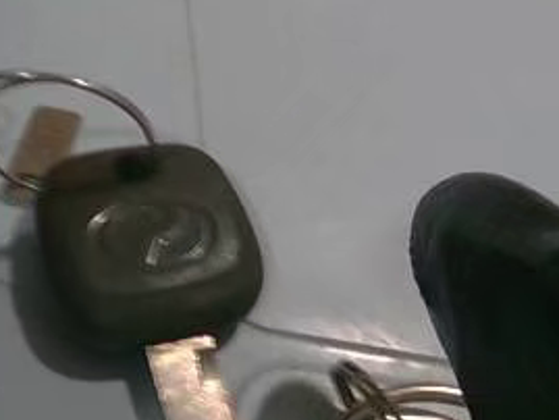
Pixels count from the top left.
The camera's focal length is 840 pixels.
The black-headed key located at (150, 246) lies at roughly 12 cm from the camera.
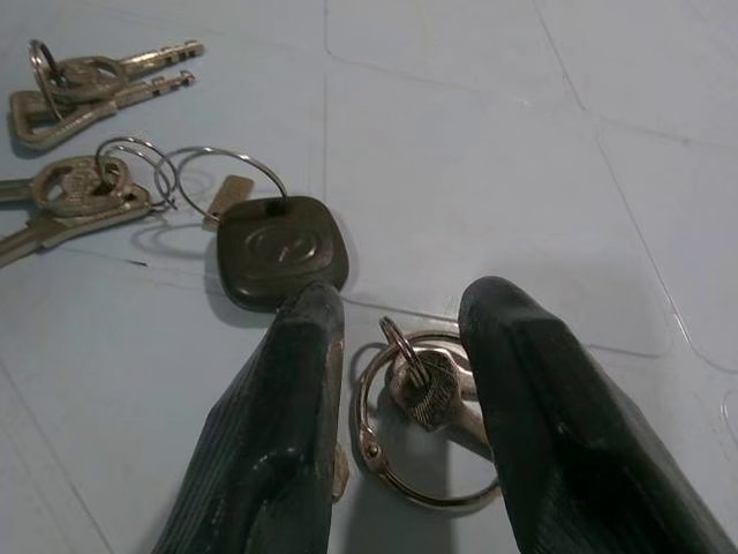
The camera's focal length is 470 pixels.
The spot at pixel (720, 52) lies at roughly 25 cm from the camera.
